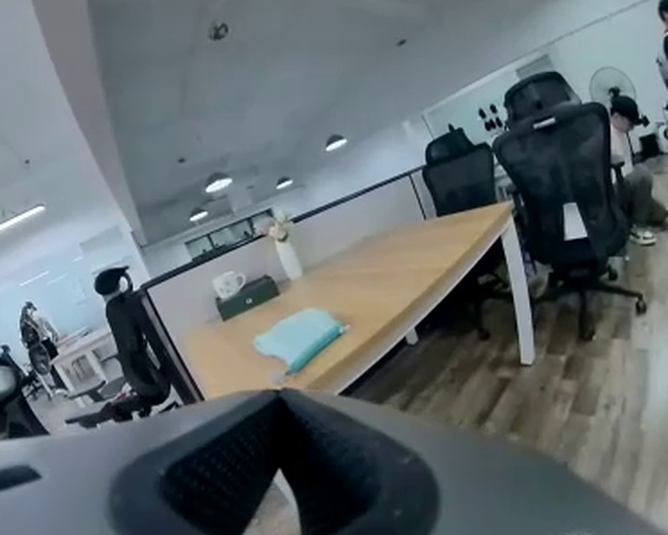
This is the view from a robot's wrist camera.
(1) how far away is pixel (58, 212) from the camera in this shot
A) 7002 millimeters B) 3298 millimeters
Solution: B
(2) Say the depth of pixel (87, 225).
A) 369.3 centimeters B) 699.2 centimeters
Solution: A
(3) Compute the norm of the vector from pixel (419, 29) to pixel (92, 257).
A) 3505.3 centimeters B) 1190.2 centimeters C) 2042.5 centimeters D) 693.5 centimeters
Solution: D
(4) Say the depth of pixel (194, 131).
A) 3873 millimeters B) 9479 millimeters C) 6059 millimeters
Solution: A
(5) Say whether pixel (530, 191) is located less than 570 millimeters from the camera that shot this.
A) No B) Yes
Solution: A
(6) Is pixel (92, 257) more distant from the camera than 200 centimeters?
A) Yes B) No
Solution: A
